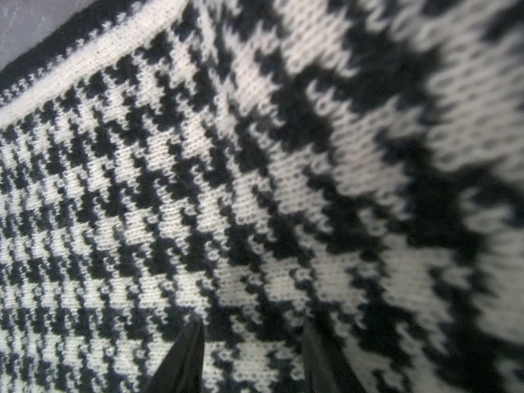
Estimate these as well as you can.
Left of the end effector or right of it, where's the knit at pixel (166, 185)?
left
